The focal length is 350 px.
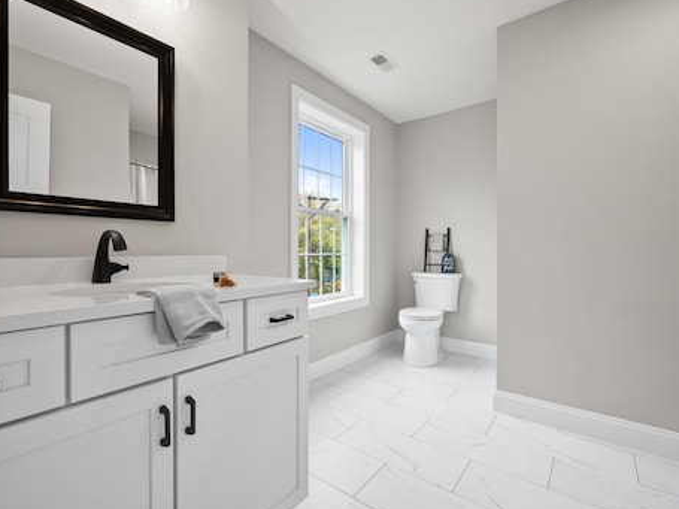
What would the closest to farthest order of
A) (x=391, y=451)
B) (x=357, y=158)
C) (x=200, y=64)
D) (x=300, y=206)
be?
(x=200, y=64) < (x=391, y=451) < (x=300, y=206) < (x=357, y=158)

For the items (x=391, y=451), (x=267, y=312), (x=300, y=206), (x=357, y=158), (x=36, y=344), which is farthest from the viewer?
(x=357, y=158)

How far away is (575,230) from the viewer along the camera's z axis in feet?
7.40

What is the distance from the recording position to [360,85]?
10.4 ft

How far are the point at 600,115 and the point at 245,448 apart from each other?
2496 mm

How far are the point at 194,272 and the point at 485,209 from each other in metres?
3.00

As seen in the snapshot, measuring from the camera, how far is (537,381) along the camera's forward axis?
2.38 m

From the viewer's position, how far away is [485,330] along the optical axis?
12.0 feet

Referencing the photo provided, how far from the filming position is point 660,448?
206 centimetres

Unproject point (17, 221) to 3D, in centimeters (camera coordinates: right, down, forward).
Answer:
(-107, -11, 101)

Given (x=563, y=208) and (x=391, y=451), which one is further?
(x=563, y=208)

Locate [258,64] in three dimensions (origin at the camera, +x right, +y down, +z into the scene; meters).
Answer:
(-0.57, -1.29, 2.29)

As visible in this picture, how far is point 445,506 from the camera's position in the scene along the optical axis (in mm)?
1536

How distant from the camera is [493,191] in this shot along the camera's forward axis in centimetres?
360

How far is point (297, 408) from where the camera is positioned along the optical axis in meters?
1.30

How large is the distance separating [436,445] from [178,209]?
1.83 metres

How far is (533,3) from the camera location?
7.41 feet

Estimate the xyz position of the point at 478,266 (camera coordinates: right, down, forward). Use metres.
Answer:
(1.33, 0.11, 3.70)

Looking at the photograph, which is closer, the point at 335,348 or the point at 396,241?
the point at 335,348

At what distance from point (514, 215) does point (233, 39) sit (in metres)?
1.99

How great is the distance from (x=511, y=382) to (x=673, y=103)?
1.76 m

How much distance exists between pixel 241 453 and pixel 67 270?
858mm

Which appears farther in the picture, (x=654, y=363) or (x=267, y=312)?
(x=654, y=363)
